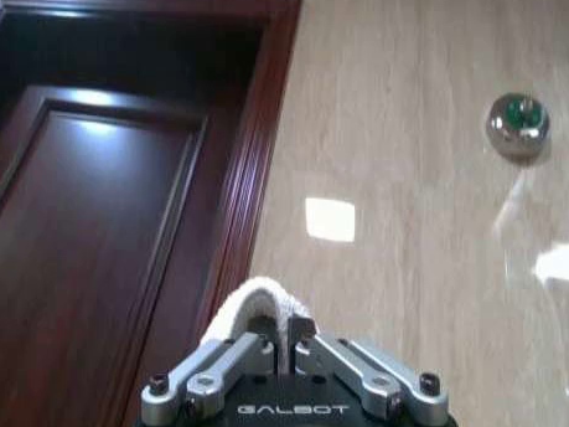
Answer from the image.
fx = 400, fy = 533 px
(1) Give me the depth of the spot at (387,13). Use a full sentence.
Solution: The distance from the camera to the spot at (387,13) is 851 millimetres.
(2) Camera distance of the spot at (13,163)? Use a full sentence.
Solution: Seen from the camera, the spot at (13,163) lies at a depth of 892 millimetres.
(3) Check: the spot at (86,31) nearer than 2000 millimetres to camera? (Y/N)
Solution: Y
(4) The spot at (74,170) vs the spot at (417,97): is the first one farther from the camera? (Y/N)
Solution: Y
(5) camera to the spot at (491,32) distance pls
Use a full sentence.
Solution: The spot at (491,32) appears at a camera distance of 800 millimetres.
